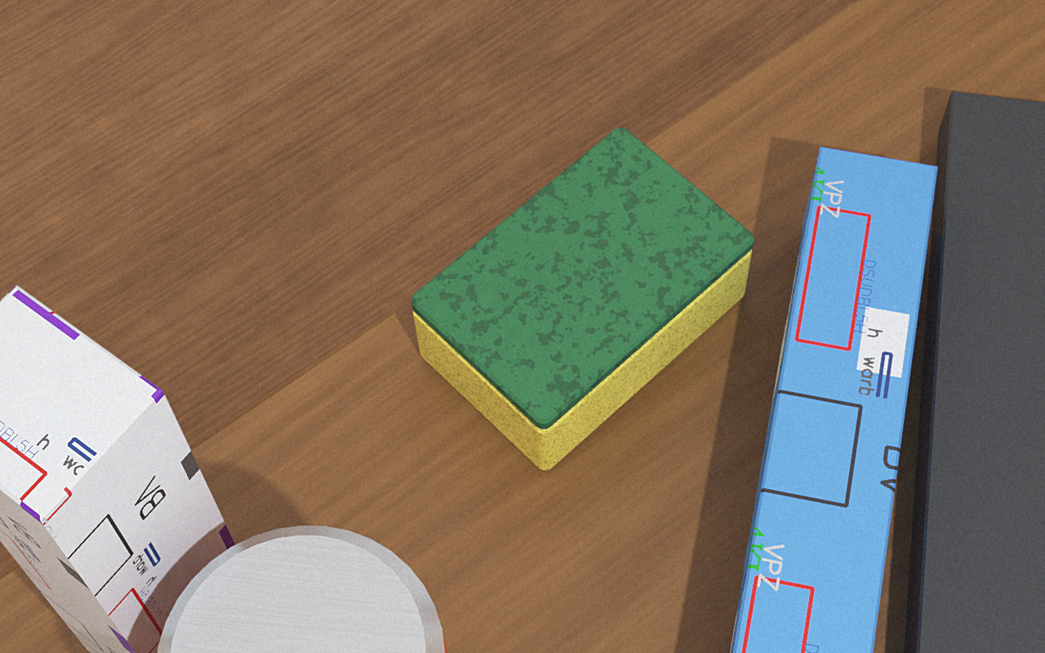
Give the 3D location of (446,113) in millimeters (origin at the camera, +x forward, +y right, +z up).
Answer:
(1594, -69, 194)

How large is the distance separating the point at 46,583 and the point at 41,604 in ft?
0.286

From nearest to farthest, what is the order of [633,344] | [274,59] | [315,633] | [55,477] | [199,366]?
[55,477], [315,633], [633,344], [199,366], [274,59]

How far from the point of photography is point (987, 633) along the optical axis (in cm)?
49.2

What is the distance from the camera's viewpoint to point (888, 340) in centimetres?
51.2

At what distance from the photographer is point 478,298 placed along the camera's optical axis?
0.534m

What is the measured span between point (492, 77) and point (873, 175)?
109.7cm

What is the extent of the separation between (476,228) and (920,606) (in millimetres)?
1063

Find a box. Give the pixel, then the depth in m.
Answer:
[96,483], 0.372 m

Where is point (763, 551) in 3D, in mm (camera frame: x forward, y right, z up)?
(482, 67, -62)

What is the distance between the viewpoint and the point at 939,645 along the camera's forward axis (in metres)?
0.491

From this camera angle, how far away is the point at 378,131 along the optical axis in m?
1.587

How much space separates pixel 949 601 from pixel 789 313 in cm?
9.9

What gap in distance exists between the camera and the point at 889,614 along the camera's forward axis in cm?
52.2

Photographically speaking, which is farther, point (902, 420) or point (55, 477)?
point (902, 420)

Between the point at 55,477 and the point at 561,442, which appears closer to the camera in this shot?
the point at 55,477

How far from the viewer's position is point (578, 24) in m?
1.639

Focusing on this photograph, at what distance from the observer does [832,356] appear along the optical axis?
0.510m
